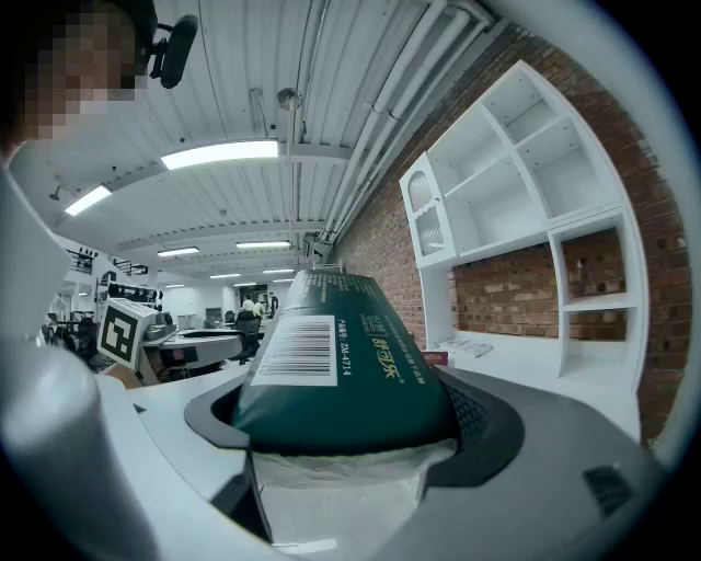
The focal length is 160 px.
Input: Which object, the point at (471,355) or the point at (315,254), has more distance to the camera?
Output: The point at (315,254) is the farther one.
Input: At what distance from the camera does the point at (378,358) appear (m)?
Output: 0.08 m or so.
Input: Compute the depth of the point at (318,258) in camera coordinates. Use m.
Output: Somewhere near 4.53 m.
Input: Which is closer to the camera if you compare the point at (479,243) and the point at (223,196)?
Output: That would be the point at (479,243).
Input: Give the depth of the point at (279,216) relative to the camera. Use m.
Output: Depth: 3.27 m.
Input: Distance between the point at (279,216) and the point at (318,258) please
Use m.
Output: The distance is about 1.59 m.
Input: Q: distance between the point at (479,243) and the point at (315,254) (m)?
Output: Just about 4.05 m.
